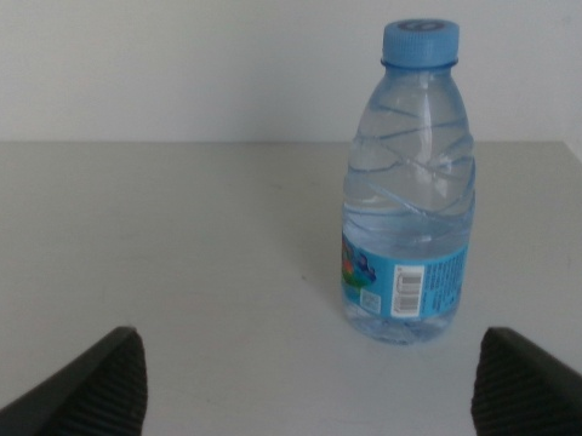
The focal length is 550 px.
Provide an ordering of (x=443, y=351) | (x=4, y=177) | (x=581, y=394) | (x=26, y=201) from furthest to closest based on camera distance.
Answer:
1. (x=4, y=177)
2. (x=26, y=201)
3. (x=443, y=351)
4. (x=581, y=394)

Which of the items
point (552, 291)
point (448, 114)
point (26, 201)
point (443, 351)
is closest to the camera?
point (448, 114)

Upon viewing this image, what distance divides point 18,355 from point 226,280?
12.8 centimetres

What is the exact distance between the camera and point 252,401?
0.275 metres

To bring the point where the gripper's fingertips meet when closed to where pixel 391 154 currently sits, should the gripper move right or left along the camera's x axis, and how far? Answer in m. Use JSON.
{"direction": "right", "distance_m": 0.041}

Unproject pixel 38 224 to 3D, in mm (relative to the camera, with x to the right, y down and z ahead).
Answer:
(-198, 5, 428)

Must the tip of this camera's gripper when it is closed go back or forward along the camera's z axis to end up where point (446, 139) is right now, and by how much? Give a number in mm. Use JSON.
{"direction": "forward", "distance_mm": 124}

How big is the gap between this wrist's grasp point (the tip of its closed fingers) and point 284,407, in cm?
16.5

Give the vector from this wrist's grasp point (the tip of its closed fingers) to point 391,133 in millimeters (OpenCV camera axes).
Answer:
(40, -69, 128)

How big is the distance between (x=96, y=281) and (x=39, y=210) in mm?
124

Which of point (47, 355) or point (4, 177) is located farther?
point (4, 177)

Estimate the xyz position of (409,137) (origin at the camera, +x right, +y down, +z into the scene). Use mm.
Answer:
(52, -36, 243)

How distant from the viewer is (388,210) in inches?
10.23

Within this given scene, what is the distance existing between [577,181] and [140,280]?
36.1 cm

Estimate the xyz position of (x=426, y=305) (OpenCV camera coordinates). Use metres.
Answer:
(0.069, 0.045, 0.281)

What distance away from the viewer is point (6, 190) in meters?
0.478

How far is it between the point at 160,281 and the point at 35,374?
0.095 m

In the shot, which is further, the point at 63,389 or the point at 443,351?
the point at 443,351

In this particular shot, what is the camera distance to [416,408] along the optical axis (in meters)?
0.266

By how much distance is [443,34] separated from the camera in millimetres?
220

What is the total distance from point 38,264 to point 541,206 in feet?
1.227

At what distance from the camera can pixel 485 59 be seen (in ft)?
1.592

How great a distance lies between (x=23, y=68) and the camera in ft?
1.720

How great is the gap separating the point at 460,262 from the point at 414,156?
0.065m

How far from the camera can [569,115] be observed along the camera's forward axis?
1.660 feet

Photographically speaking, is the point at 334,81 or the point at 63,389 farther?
the point at 334,81

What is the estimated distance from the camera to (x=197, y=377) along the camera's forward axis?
0.290 metres
